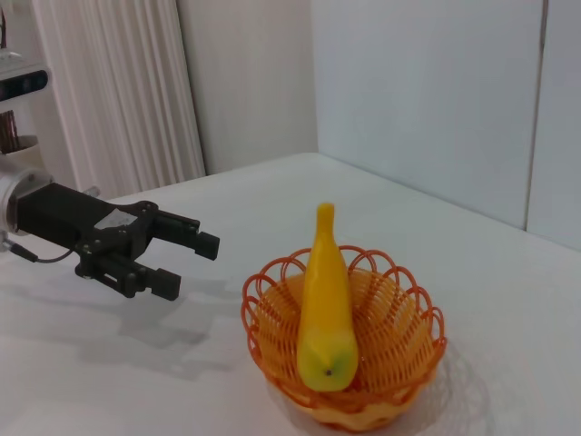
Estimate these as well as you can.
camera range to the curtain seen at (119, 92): 171.7 cm
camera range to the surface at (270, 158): 138.8 cm
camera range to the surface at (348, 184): 73.2 cm
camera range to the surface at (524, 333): 39.4 cm
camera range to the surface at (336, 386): 30.9 cm
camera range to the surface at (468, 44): 55.0 cm
